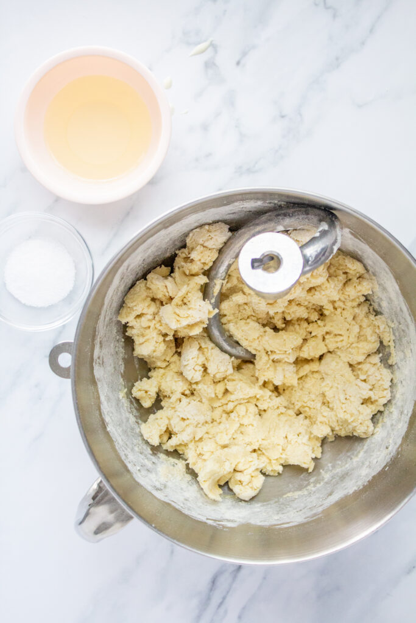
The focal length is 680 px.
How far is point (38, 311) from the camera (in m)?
0.541
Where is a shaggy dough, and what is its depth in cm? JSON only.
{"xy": [263, 391], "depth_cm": 49.3}
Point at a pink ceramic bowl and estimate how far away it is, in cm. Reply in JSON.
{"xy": [43, 98], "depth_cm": 49.5}
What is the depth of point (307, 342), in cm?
49.6
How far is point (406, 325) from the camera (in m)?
0.468
